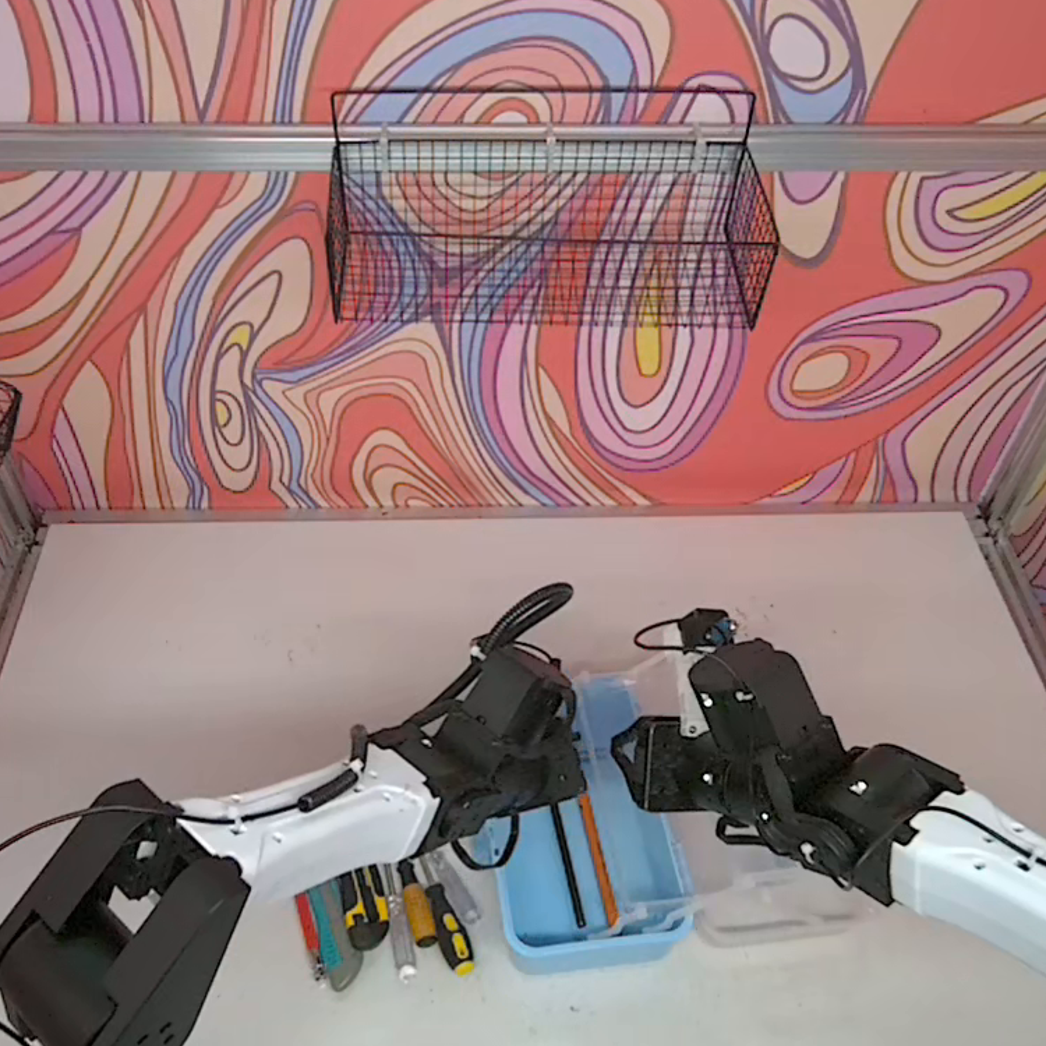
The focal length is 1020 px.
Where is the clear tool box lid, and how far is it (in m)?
(760, 891), 0.815 m
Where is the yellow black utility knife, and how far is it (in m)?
(367, 923), 0.889 m
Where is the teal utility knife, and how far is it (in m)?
(339, 951), 0.878 m
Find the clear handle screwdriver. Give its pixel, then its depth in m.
(453, 886), 0.918 m
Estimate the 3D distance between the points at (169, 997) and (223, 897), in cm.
5.7
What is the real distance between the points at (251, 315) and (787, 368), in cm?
59.1
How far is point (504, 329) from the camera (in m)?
1.107
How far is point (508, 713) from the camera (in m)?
0.703
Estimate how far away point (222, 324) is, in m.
1.089
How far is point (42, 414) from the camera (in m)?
1.161
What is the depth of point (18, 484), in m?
1.219
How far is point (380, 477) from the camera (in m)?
1.244
